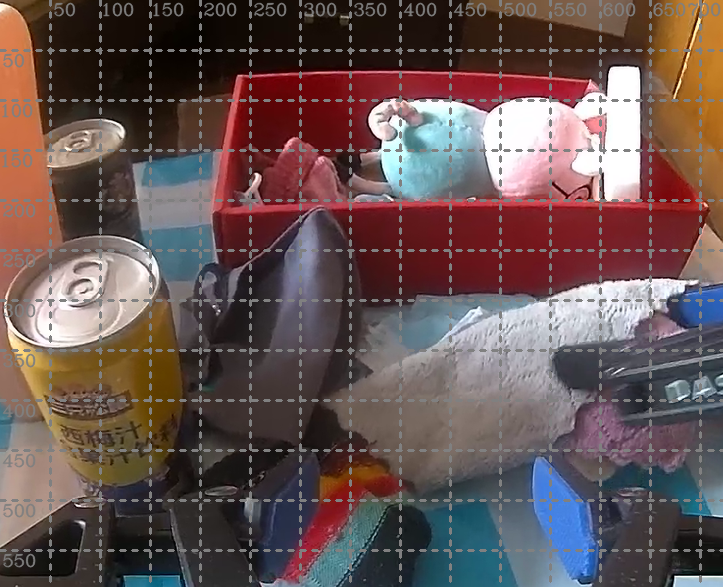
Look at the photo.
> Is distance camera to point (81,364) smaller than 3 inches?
no
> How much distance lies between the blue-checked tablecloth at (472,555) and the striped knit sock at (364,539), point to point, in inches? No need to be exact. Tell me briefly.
Approximately 2 inches.
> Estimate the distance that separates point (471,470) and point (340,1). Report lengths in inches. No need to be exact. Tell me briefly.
My estimate is 41 inches.
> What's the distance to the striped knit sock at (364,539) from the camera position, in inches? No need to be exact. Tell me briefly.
Approximately 8 inches.
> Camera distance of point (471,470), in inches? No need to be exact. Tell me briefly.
Somewhere near 10 inches.
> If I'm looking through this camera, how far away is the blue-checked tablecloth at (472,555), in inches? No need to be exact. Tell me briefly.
The depth is 9 inches.
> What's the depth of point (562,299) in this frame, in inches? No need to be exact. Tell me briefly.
10 inches or so.
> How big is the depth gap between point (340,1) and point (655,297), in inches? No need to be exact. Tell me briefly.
It's 32 inches farther away.
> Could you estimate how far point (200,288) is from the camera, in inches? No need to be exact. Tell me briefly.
I'd say 11 inches.
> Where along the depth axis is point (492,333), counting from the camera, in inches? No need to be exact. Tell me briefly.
It's 11 inches away.
